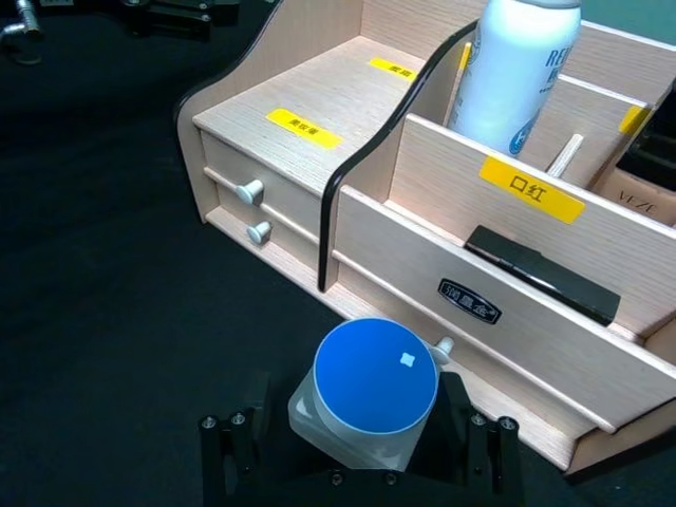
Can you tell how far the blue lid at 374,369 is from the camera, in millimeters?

It's 181 millimeters away.

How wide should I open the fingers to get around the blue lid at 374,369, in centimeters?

Somewhere near 5.2 centimeters.

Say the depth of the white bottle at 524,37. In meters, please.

It's roughly 0.177 meters from the lens.

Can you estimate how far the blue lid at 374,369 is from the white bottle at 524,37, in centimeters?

They're about 15.7 centimeters apart.

